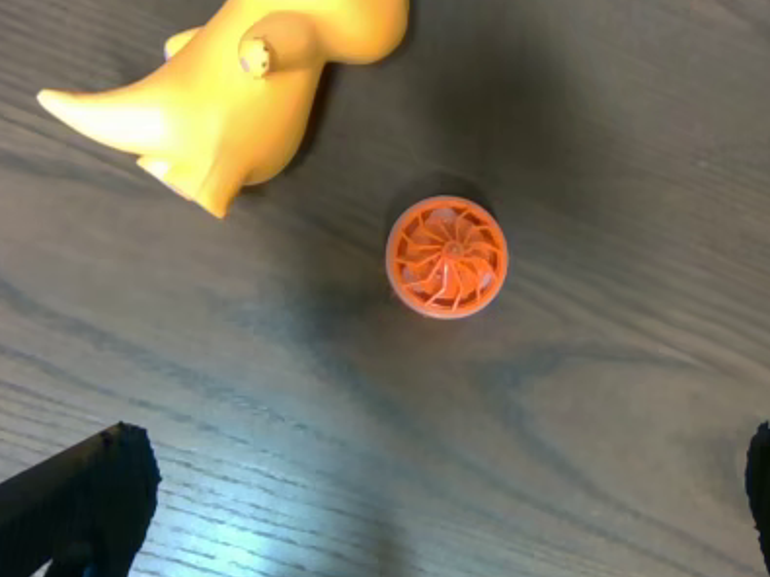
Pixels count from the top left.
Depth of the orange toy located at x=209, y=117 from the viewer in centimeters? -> 22.4 cm
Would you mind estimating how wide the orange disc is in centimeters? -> 5.1 cm
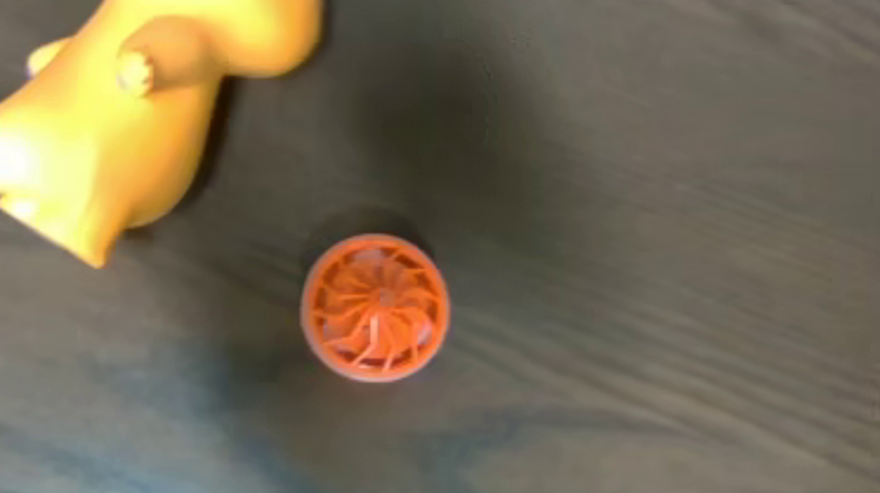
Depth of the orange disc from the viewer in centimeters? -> 26.4 cm
